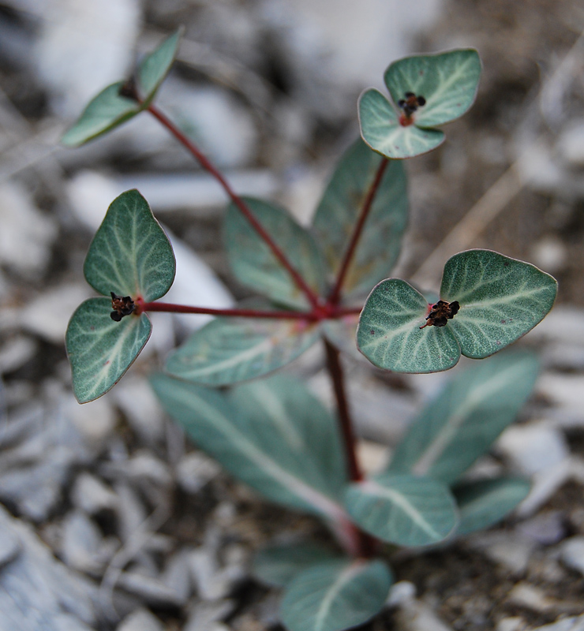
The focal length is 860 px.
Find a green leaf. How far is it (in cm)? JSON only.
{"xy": [245, 446], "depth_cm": 12.7}
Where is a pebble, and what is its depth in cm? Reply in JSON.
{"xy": [533, 447], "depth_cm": 13.6}
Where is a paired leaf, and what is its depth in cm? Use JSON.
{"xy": [475, 322], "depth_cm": 9.0}
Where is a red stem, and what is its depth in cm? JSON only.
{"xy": [246, 312], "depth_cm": 10.3}
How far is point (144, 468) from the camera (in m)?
0.136
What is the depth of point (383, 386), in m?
0.159
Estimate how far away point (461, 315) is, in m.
0.091
